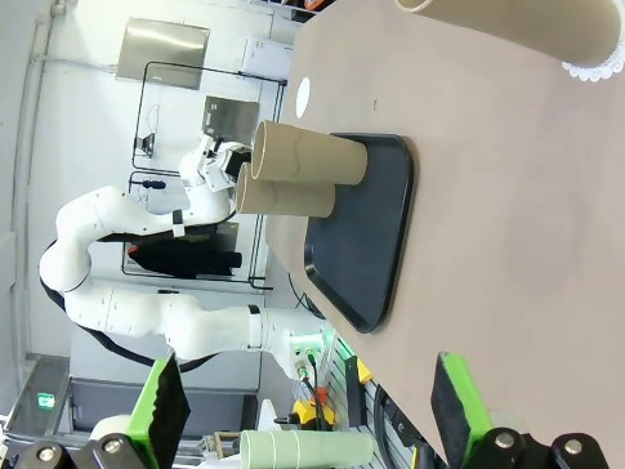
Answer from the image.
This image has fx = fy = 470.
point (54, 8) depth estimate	3.54 m
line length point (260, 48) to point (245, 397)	3.67 m
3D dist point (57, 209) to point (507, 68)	4.40 m
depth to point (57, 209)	3.96 m
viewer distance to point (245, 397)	4.96 m
